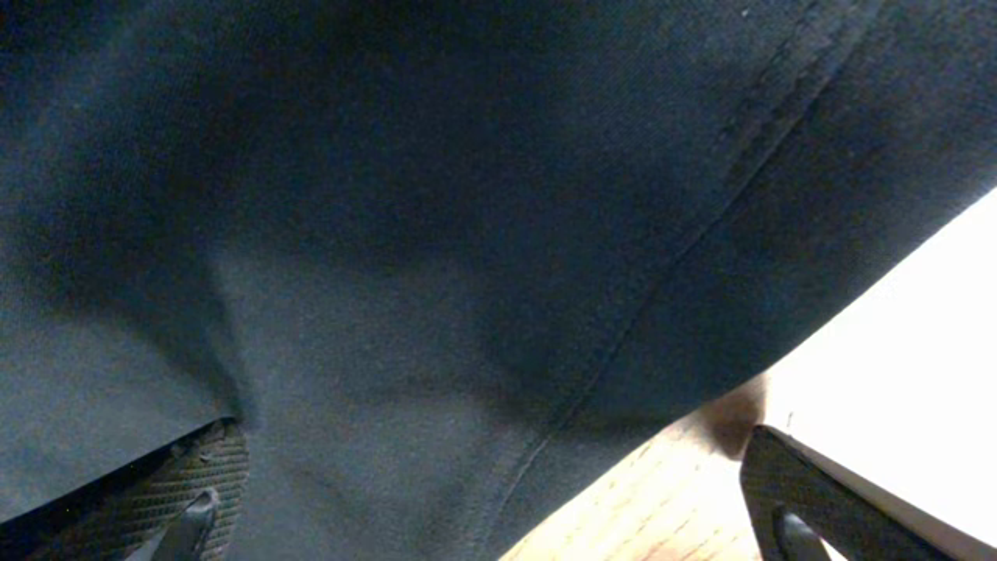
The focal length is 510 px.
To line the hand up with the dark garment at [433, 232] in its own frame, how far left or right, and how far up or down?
left: 0.010 meters; up: 0.044 meters
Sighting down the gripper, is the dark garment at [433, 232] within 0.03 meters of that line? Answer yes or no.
no
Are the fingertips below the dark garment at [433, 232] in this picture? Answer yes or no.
yes
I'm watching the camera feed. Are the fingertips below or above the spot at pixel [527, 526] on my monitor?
above
